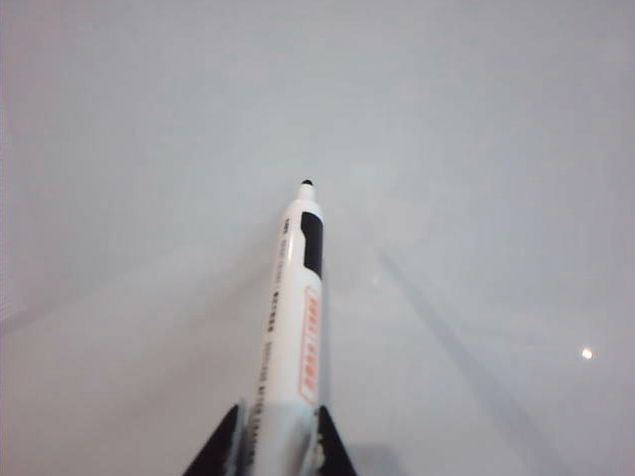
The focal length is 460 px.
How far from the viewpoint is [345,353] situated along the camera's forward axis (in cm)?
21.5

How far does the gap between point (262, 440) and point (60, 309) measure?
26.1cm

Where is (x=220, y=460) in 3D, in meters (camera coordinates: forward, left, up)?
(0.079, 0.017, -0.038)

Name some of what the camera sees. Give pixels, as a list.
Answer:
- whiteboard (478, 149)
- marker pen (294, 319)

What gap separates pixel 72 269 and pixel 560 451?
278 mm

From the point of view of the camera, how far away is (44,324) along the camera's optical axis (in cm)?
31.1

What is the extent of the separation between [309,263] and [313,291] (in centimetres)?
1.1

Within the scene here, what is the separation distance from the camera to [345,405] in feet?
0.733

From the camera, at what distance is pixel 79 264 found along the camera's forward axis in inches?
11.16

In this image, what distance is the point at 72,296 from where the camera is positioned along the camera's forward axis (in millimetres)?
293

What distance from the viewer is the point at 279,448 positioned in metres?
0.090

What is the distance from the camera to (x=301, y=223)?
0.154m

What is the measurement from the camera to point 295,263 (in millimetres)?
137

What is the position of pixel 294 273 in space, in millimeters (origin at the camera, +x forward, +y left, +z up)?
(134, 7, -10)
